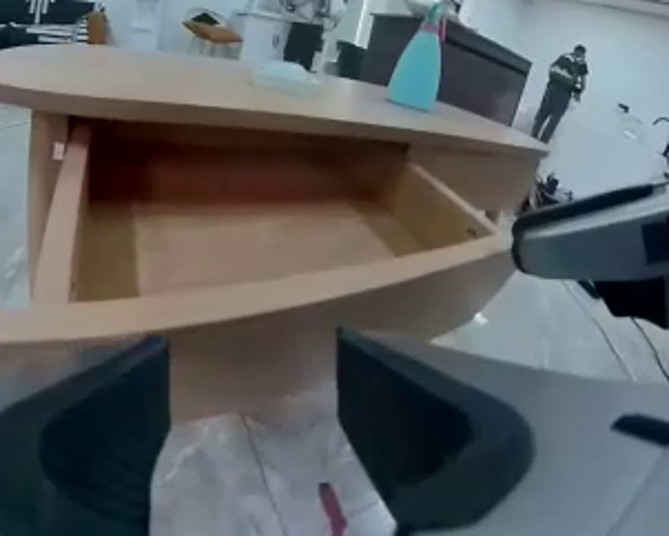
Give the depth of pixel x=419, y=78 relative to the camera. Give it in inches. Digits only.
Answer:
19.0
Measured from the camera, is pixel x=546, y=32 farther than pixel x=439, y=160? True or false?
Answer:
True
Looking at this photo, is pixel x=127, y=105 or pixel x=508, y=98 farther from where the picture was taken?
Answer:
pixel x=508, y=98
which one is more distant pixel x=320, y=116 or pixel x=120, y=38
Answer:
pixel x=120, y=38
